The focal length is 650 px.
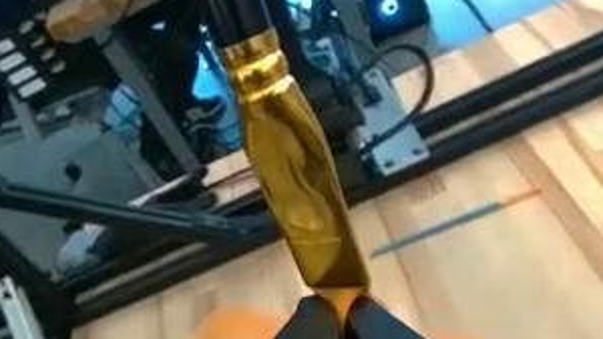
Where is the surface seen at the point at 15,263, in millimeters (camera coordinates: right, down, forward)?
(-300, 99, 671)

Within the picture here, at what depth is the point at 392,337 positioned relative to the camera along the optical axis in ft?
0.28

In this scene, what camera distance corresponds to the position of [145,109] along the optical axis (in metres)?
1.88

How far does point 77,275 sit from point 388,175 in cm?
38.9

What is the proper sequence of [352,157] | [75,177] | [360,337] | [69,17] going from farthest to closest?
[75,177], [69,17], [352,157], [360,337]

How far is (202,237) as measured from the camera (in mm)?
701

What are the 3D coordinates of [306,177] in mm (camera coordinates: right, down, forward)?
(1, 1, 105)

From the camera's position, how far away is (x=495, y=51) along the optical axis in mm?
787

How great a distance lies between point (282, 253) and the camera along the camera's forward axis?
27.17 inches

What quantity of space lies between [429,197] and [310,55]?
187mm

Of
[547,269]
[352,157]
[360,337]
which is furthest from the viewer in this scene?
[352,157]

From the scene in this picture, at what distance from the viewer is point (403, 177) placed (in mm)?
689

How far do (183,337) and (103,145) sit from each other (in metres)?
1.91

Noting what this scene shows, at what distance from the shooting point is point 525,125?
67.9cm

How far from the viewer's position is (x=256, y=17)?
0.10m

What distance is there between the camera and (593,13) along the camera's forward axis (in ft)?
2.49

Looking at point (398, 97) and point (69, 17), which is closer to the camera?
point (398, 97)

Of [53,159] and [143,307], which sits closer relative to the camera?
[143,307]

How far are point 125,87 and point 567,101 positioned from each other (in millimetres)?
1428

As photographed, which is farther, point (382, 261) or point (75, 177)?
point (75, 177)

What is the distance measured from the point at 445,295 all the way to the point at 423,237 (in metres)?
0.07

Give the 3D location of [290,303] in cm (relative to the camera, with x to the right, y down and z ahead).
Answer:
(-1.1, 13.3, 63.5)

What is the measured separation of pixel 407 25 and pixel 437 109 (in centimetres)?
181.8
